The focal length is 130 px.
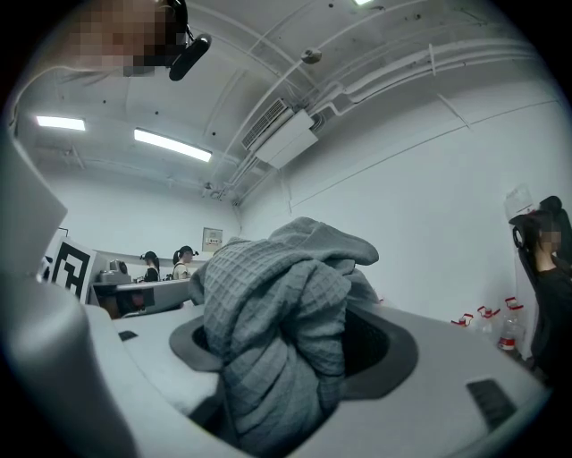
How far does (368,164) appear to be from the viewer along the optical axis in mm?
1363

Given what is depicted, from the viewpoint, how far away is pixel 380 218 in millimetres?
1244

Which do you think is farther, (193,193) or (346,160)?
(193,193)

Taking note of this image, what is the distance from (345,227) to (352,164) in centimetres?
85.1

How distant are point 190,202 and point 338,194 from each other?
3.11 meters

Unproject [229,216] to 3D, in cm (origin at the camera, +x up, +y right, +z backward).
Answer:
(39.0, -153.5, -334.5)

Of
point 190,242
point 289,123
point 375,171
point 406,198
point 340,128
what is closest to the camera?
point 406,198

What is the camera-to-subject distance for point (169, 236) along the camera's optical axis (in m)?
2.26

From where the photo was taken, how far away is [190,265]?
2454mm

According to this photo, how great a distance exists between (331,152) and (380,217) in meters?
1.23

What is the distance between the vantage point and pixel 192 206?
8.985 feet

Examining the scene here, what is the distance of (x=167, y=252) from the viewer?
2.17m

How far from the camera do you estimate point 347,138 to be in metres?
1.63

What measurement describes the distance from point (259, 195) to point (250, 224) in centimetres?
72.1

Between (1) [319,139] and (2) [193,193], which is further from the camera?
(2) [193,193]

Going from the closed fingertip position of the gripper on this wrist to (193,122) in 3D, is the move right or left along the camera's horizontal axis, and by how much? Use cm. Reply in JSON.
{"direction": "left", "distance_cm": 156.7}

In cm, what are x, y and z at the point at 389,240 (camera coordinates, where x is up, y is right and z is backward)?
(-8.2, 100.5, -115.9)

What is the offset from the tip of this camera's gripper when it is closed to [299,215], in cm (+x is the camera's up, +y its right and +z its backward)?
(31.1, 18.9, -195.3)

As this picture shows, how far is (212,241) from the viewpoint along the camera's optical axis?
289.8 centimetres

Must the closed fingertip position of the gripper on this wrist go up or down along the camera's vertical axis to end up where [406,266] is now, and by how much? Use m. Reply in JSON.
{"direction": "down", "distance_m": 0.267}

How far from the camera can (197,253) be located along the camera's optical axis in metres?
2.58

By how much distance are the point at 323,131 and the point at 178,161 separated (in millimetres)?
2841

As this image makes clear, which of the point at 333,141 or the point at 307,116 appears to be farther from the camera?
the point at 333,141

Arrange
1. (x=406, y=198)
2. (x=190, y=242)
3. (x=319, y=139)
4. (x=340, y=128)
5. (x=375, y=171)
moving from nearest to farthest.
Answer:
(x=406, y=198), (x=375, y=171), (x=340, y=128), (x=319, y=139), (x=190, y=242)

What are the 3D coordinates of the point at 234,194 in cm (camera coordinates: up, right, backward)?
(96.6, -138.3, -329.0)

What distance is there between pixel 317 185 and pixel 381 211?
95.0cm

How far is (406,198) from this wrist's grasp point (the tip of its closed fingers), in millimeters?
1569
